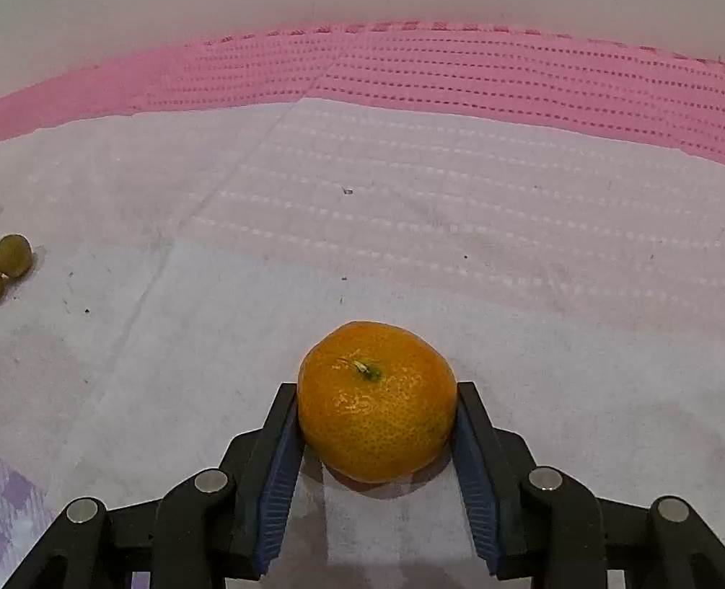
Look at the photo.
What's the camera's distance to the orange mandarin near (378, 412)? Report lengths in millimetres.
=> 100 mm.
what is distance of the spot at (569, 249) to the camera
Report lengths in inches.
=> 6.2 in.
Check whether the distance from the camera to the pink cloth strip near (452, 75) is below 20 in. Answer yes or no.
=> Yes.
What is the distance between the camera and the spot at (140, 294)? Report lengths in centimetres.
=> 17.2 cm.
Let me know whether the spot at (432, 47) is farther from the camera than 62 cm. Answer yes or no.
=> No.
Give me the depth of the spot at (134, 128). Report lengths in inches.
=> 10.9 in.
